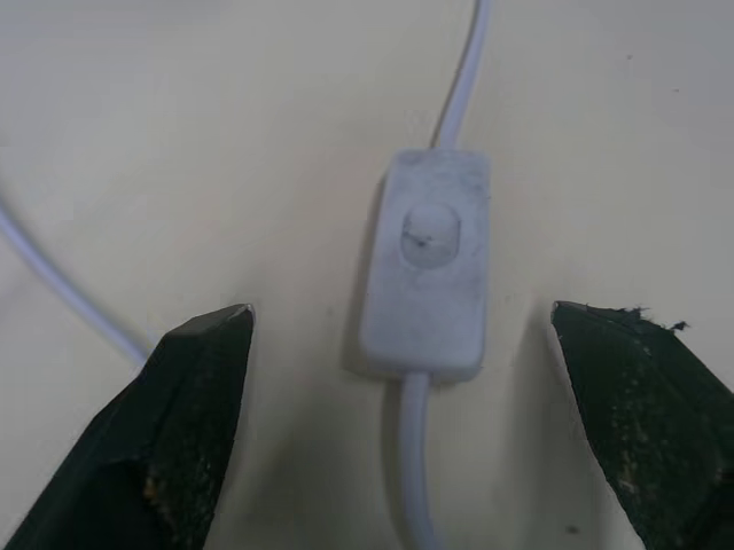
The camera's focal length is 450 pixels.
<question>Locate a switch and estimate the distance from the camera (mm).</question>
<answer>(426, 265), 95 millimeters</answer>
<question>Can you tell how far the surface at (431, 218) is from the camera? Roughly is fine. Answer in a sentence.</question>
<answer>The depth is 100 millimeters.</answer>
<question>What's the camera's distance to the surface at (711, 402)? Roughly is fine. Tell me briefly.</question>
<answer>Depth: 61 millimeters.</answer>
